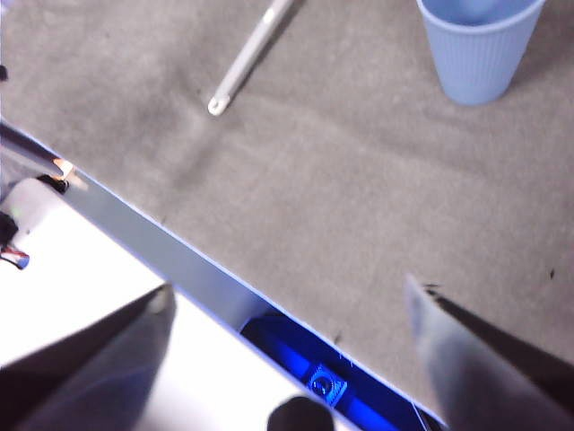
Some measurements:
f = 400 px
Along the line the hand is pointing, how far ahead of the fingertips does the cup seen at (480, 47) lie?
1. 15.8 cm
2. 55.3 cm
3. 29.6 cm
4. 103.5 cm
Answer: 1. 15.8 cm
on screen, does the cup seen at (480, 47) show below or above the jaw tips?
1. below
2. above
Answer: 2. above
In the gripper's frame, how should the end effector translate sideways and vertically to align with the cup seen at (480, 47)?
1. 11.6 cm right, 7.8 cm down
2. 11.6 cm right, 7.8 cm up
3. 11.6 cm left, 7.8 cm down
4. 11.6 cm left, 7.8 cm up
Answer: 2. 11.6 cm right, 7.8 cm up
